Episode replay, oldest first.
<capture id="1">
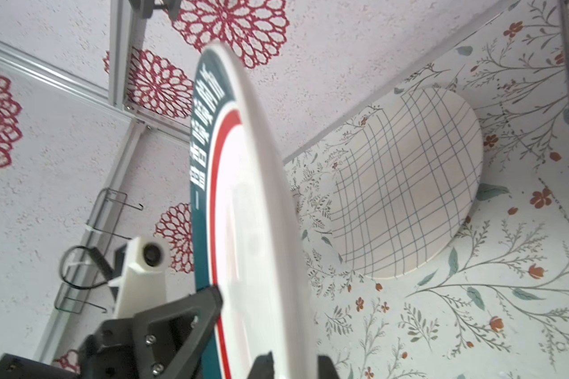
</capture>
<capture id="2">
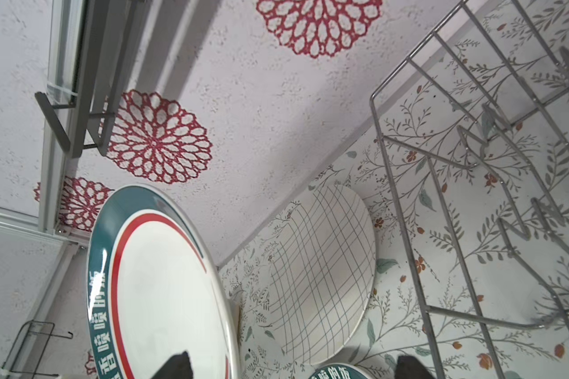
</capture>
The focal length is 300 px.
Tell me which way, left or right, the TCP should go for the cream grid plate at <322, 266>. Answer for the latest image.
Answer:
For the cream grid plate at <322, 266>, it's right.
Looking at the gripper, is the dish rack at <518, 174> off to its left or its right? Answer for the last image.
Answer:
The dish rack at <518, 174>? right.
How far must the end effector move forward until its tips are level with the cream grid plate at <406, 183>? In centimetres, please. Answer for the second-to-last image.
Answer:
The cream grid plate at <406, 183> is 31.9 centimeters ahead.
